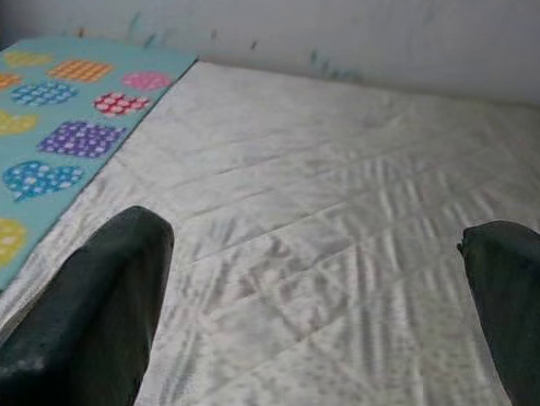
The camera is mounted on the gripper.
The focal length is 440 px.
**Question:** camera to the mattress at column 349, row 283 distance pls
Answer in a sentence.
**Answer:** The mattress at column 349, row 283 is at a depth of 62.4 cm.

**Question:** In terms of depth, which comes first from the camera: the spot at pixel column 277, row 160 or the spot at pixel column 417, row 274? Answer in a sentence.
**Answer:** Of the spot at pixel column 277, row 160 and the spot at pixel column 417, row 274, the shallower in depth is the spot at pixel column 417, row 274.

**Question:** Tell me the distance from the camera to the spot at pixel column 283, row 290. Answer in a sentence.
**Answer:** Judging by eye, the spot at pixel column 283, row 290 is 60.2 cm from the camera.

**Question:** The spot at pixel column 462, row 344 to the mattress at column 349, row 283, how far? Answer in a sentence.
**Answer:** Measured point to point, the spot at pixel column 462, row 344 and the mattress at column 349, row 283 are 16.3 cm apart.

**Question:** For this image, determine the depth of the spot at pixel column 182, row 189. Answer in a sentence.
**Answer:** From the viewpoint of this photo, the spot at pixel column 182, row 189 is 78.7 cm away.

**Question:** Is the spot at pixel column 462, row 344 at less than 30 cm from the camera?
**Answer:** no

